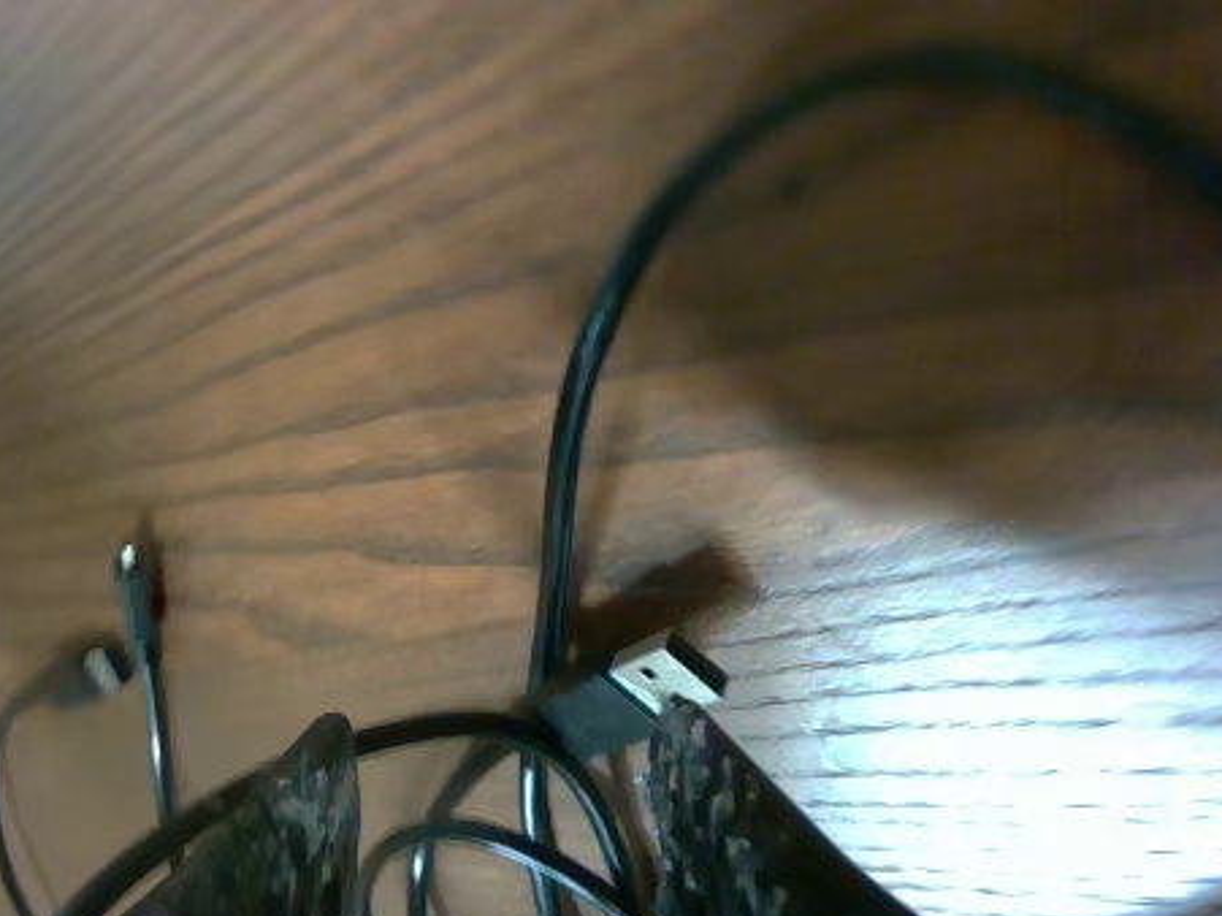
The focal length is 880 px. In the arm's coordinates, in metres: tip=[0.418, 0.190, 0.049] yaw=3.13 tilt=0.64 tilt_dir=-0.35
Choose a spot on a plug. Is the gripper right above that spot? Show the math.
Plug: pixel (597, 705)
Going straight down, the gripper lands at: (638, 679)
Gap right in the image ≈ -0.008 m
Gap up in the image ≈ -0.008 m
Image right, in the arm's axes = (cos(yaw), sin(yaw)) = (cos(3.13), sin(3.13)) = (-1.000, 0.012)
Image up, in the arm's axes = (-sin(yaw), cos(yaw)) = (-0.012, -1.000)
Move = gap right × image right + gap up × image up = -0.008 × (-1.000, 0.012) + (-0.008) × (-0.012, -1.000) = (0.008, 0.008) m
Goal = tip + move = (0.418, 0.190) + (0.008, 0.008) = (0.426, 0.198) m
Length of the move = √(0.008² + 0.008²) = 0.011 m
Lined up (within 0.02 m)? 0.011 < 0.02, so yes
